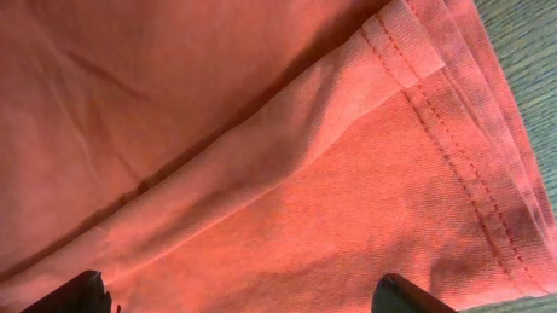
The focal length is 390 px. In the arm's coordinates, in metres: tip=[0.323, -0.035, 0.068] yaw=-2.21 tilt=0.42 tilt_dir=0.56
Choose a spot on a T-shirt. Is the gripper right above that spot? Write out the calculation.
T-shirt: at (198, 114)
Where the gripper would land: (312, 185)
Error right in the image ≈ -0.052 m
Error up in the image ≈ 0.026 m
Image right, in the arm's axes = (cos(yaw), sin(yaw)) = (cos(-2.21), sin(-2.21)) = (-0.597, -0.803)
Image up, in the arm's axes = (-sin(yaw), cos(yaw)) = (0.803, -0.597)
Move = error right * image right + error up * image up = -0.052 * (-0.597, -0.803) + 0.026 * (0.803, -0.597) = (0.052, 0.026) m
Goal = tip + move = (0.323, -0.035) + (0.052, 0.026) = (0.375, -0.009) m
Length of the move = sqrt(0.052^2 + 0.026^2) = 0.058 m
Lined up (within 0.02 m)? 0.058 >= 0.02, so no
